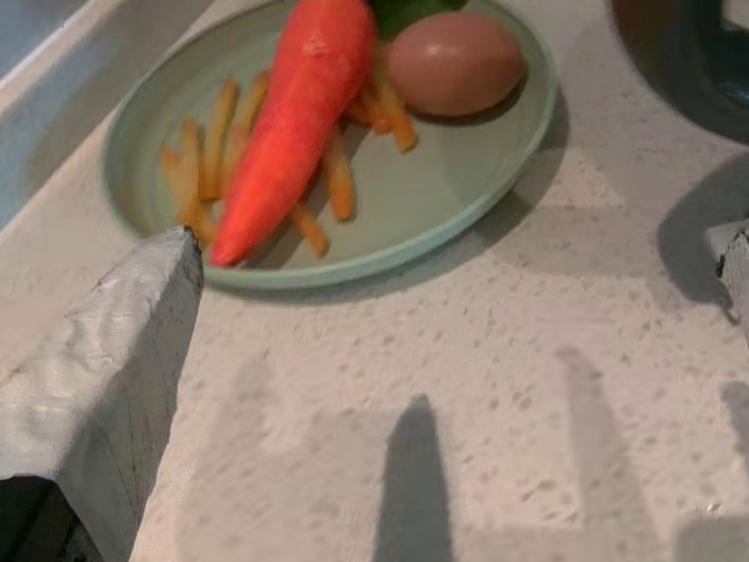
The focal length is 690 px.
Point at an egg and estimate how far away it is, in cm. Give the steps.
Location: (454, 61)
Opposite edges: (393, 85), (520, 43)
Apparent size = √((520 − 393)² + (85 − 43)²) = 134 px
True size ≈ 5.9 cm
Distance = focal length × true size / apparent size = 690 × 5.9 / 134 = 30.4 cm
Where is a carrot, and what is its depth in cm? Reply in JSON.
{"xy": [294, 116], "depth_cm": 28.1}
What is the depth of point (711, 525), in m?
0.19
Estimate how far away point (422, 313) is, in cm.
24.7
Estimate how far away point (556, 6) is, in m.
0.34
